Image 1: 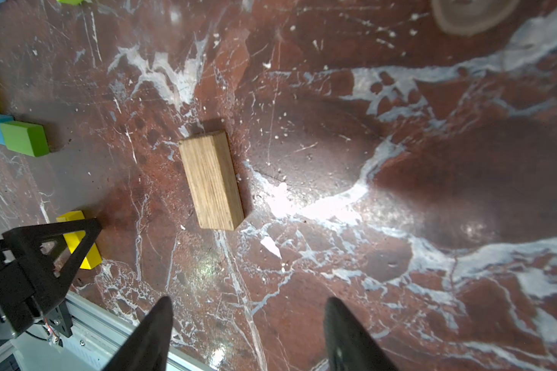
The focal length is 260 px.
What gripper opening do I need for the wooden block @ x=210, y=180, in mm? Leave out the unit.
32

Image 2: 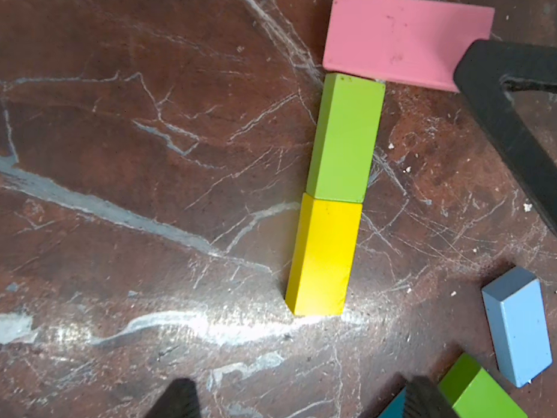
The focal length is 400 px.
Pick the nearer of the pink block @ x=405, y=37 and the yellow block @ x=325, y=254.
pink block

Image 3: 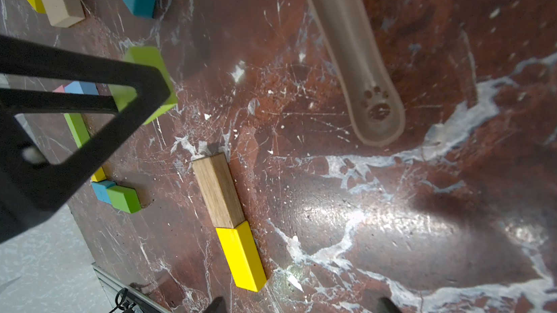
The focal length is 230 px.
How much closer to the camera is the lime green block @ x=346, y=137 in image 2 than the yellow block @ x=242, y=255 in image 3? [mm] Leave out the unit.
29

